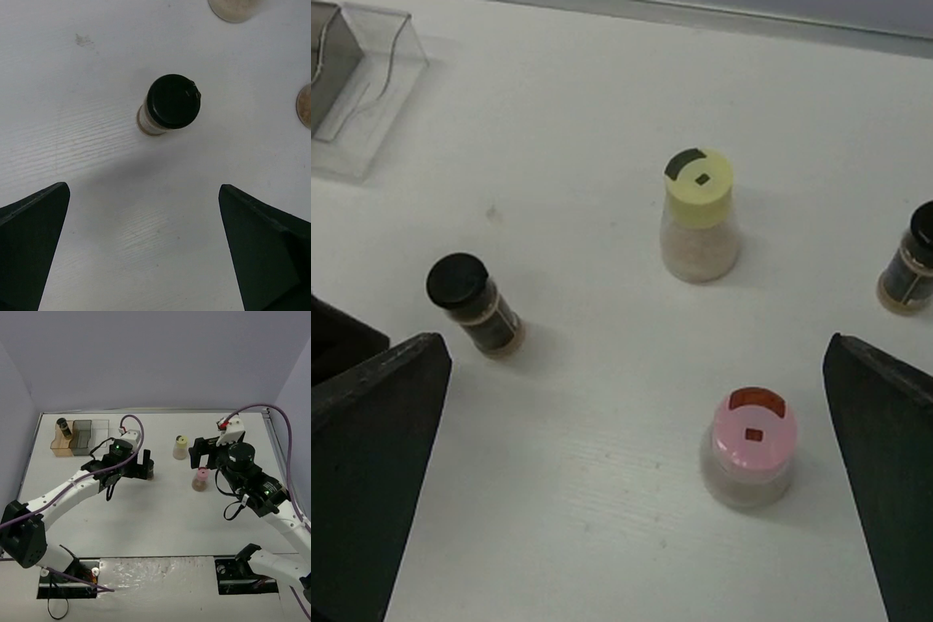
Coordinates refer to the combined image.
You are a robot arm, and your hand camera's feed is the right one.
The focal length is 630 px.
How far from the camera would you say the pink-capped bottle at x=751, y=448 is (cm)? Answer in JSON. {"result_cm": 33.9}
How much is the distance from the yellow-capped bottle at x=698, y=215 to the three-section tray at x=333, y=77 (cm)? Answer in JSON. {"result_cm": 42.5}
What's the minimum gripper opening that fits around the narrow dark black-capped bottle at x=474, y=304 (cm)? Answer in JSON. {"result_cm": 3.6}
What distance is there between the narrow dark black-capped bottle at x=474, y=304 and the pink-capped bottle at x=751, y=448 (cm)? Answer in JSON. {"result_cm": 19.4}
